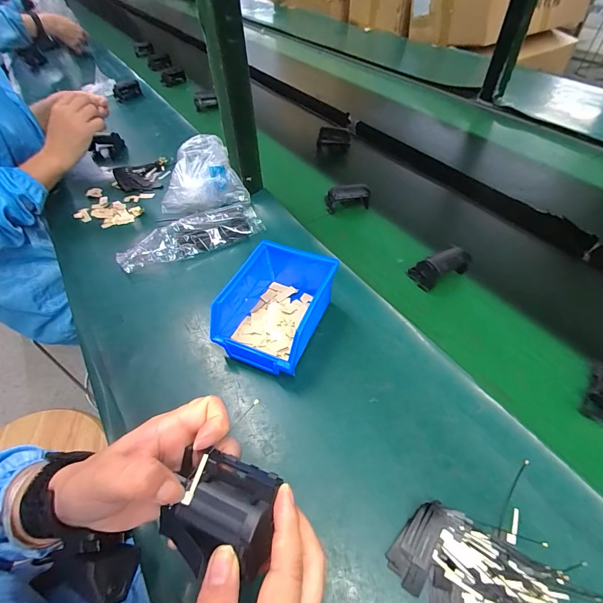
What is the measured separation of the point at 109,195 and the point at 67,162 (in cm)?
8.7

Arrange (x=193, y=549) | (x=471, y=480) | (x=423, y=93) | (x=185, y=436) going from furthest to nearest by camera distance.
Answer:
1. (x=423, y=93)
2. (x=471, y=480)
3. (x=185, y=436)
4. (x=193, y=549)

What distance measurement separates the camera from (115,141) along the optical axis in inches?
31.57

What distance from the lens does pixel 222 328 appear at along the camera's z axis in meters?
0.40

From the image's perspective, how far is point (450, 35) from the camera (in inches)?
51.96

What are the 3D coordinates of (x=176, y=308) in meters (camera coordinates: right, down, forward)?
(-0.178, 0.010, 0.501)

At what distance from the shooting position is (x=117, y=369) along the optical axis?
1.392 ft

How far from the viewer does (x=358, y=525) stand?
1.015 feet

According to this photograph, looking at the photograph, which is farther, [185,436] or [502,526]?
[502,526]

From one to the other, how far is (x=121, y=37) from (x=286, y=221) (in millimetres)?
1413

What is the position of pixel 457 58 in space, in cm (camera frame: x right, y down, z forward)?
(52.2, -81.8, 117.9)

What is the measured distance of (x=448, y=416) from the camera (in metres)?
0.36

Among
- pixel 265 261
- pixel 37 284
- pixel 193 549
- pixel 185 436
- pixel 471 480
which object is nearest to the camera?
pixel 193 549

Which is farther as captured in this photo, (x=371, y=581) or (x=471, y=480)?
(x=471, y=480)

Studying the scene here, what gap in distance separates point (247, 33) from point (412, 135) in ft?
3.31

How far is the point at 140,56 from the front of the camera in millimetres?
1282

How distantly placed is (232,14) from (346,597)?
0.63 metres

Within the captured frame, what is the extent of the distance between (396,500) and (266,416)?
0.15 meters

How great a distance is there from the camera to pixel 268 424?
1.221 ft

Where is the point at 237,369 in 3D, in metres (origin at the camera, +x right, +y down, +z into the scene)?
(-0.077, 0.082, 0.423)

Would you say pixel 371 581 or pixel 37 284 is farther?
pixel 37 284

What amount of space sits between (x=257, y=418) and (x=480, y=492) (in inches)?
8.82

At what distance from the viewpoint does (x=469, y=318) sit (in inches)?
18.11
